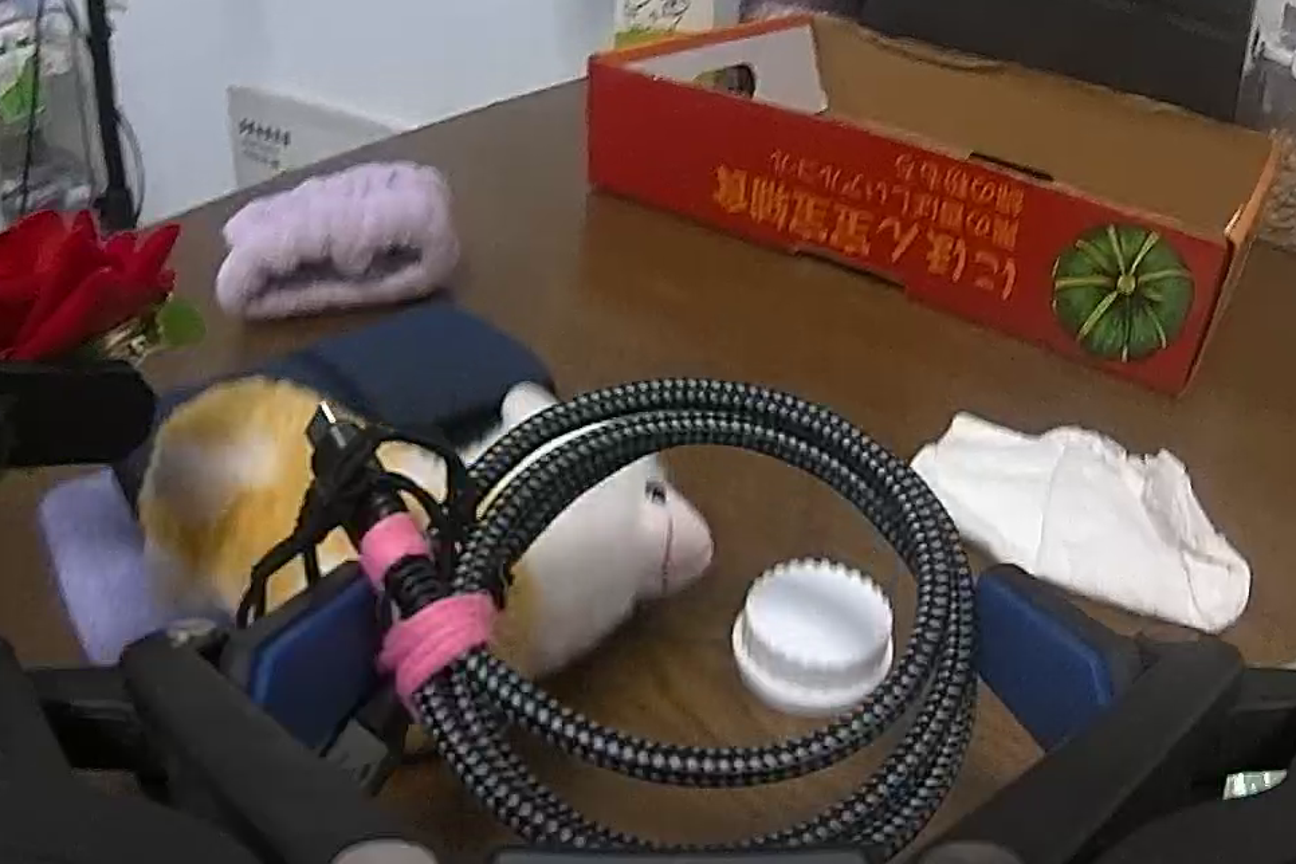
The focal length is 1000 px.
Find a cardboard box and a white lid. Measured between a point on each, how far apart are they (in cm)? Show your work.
Cardboard box: at (1056, 211), depth ≈ 37.5 cm
White lid: at (811, 635), depth ≈ 23.3 cm
Gap across the image ≈ 16.9 cm
Depth gap = 37.5 - 23.3 = 14.2 cm
Straight-line distance = √(gap across the image² + depth gap²) = √(16.9² + 14.2²) = 22.1 cm
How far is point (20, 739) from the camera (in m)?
0.063
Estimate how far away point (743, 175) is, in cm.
46.5
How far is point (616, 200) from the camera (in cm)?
51.7
